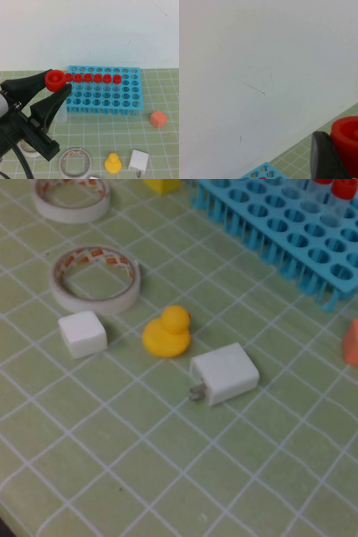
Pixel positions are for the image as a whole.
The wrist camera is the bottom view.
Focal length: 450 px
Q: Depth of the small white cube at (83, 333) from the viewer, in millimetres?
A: Depth: 427 millimetres.
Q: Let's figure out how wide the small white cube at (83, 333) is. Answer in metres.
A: I'd put it at 0.038 metres.
